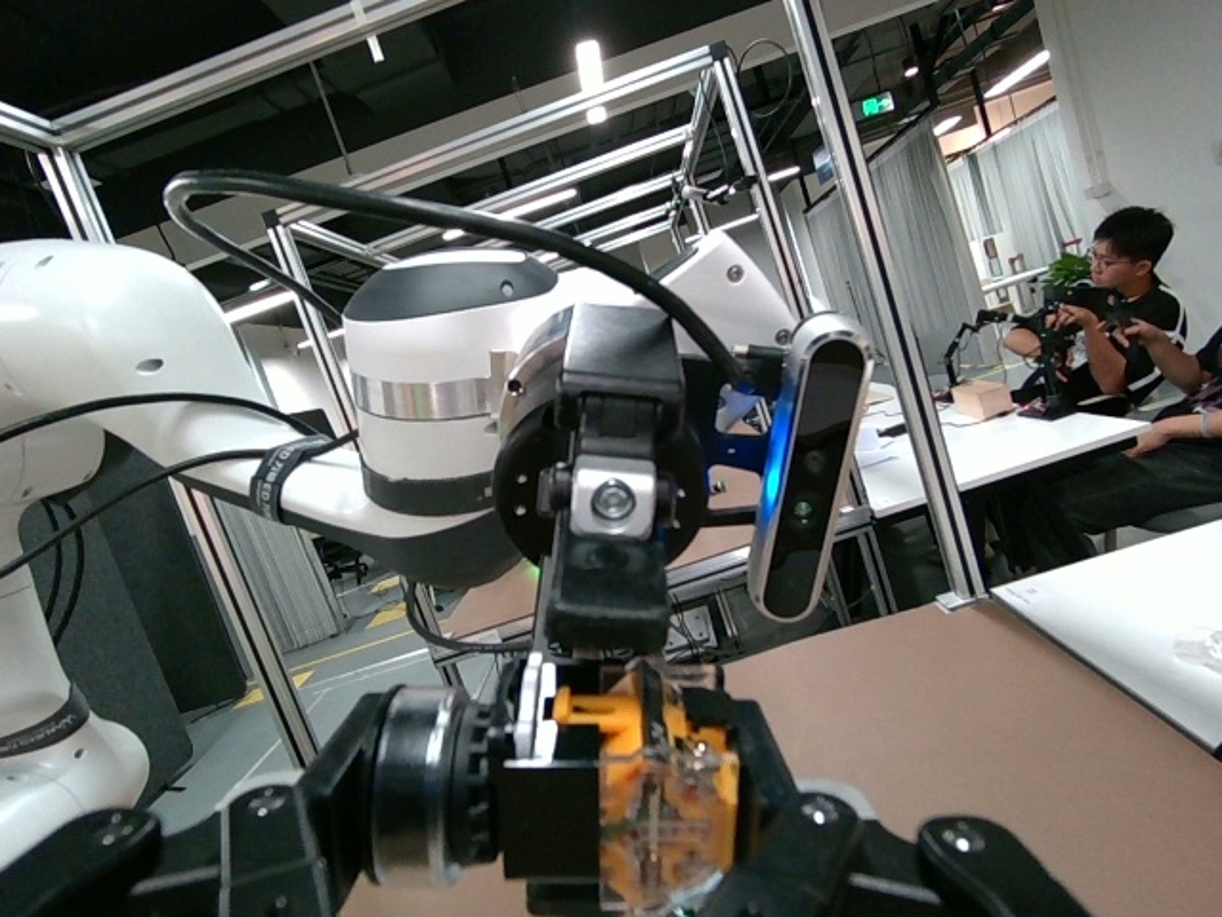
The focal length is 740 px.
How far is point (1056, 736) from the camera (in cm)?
81.5
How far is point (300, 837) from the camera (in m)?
0.11
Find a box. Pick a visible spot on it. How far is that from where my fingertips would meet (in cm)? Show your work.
Where the fingertips would meet: at (566, 730), depth ≈ 16.4 cm
Box: at (982, 400), depth ≈ 244.3 cm
Forward = object depth - fingertip depth = 244.3 - 16.4 = 227.9 cm
Right of the fingertips ≈ 122.9 cm
Down from the fingertips ≈ -26.4 cm
Distance = sqrt(forward^2 + right^2 + down^2) = sqrt(227.9^2 + 122.9^2 + (-26.4)^2) = 260.3 cm
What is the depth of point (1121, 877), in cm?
62.2
